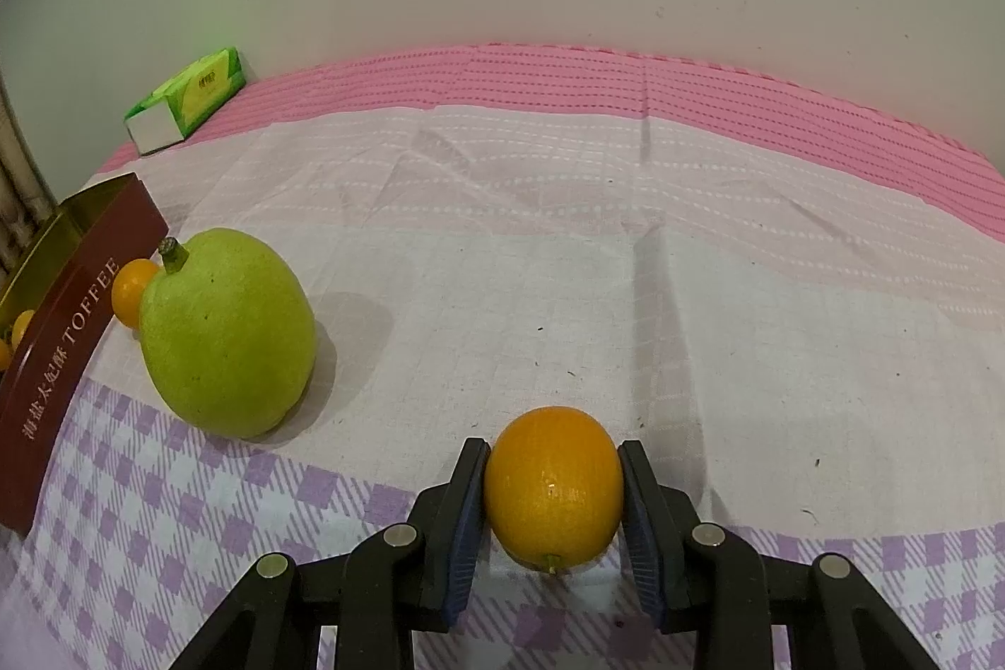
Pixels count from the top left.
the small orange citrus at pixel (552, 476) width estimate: 34 millimeters
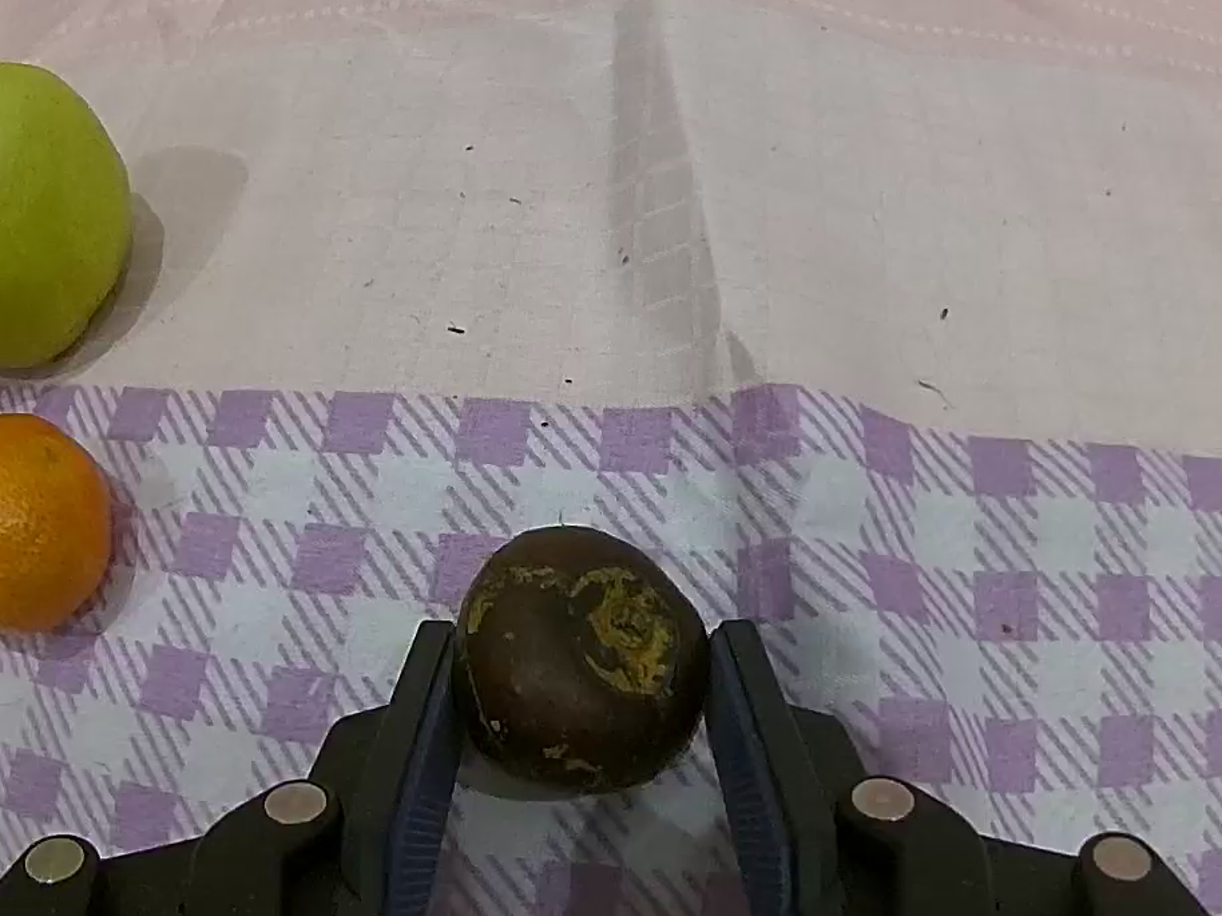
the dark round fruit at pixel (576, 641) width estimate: 34 millimeters
